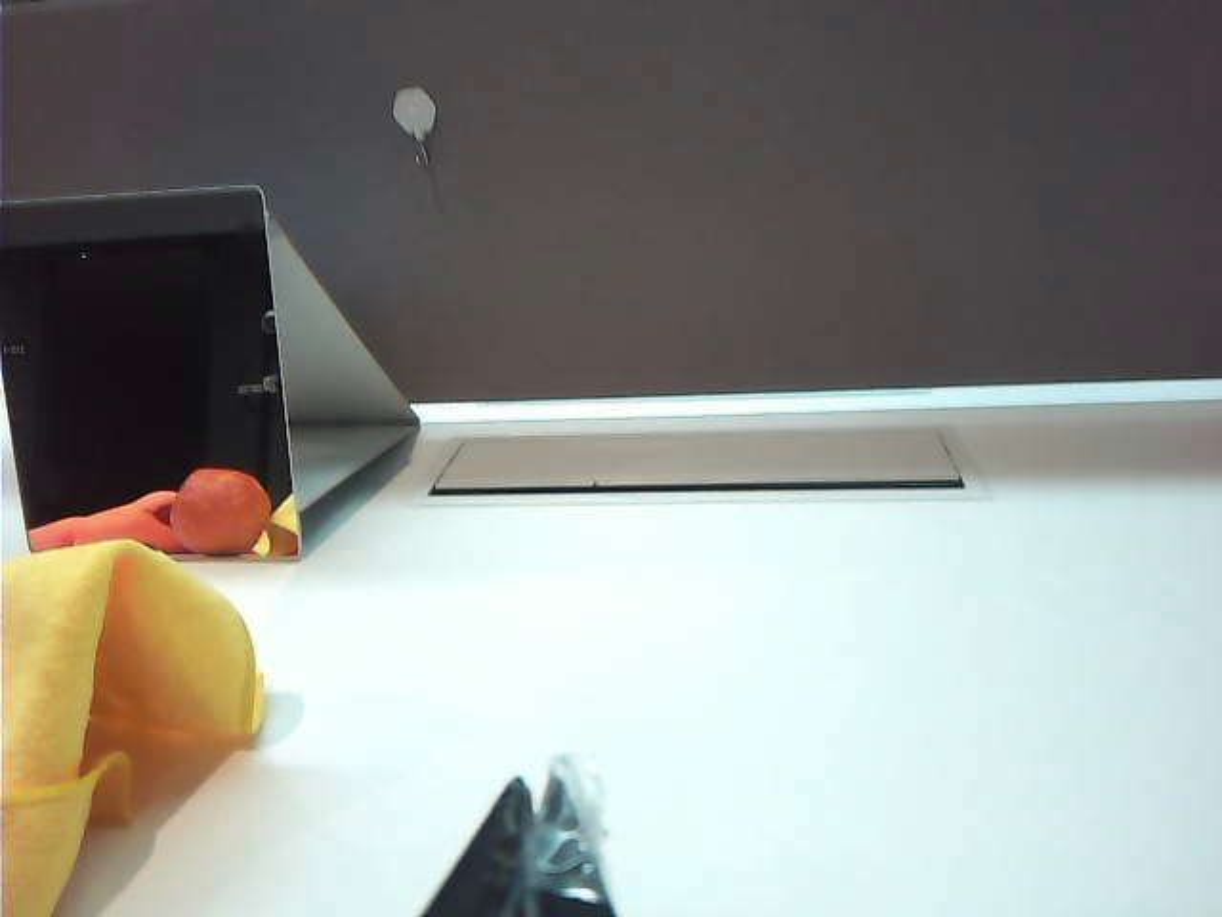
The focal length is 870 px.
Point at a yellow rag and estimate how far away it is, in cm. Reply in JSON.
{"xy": [125, 648], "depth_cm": 37.2}
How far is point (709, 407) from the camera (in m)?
0.72
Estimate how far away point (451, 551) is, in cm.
54.9
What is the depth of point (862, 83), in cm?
59.3
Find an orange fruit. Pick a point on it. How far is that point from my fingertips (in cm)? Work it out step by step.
Where the fingertips would meet: pixel (540, 794), depth ≈ 9.6 cm
Orange fruit: pixel (222, 507), depth ≈ 55.7 cm
Ahead = object depth − fingertip depth = 55.7 − 9.6 = 46.1 cm
Right of the fingertips ≈ -24.6 cm
Down from the fingertips ≈ -0.4 cm
Distance = √(ahead² + right² + down²) = √(46.1² + (-24.6)² + (-0.4)²) = 52.3 cm
